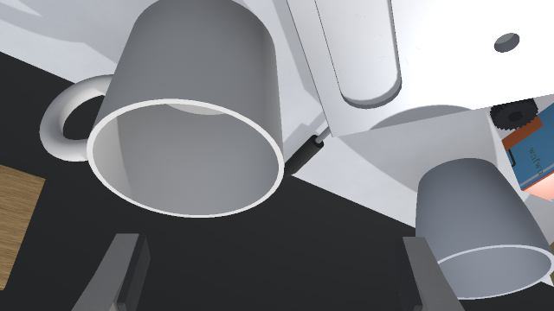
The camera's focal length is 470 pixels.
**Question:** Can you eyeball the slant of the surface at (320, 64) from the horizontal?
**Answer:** ~0 deg

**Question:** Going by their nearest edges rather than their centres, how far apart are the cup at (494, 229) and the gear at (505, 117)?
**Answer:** ~1.4 inches

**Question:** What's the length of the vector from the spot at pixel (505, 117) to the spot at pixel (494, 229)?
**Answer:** ~2.6 inches

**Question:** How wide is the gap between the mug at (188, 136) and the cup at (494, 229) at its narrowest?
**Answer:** ~4.9 inches

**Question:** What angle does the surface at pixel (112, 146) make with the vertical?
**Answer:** ~2 deg

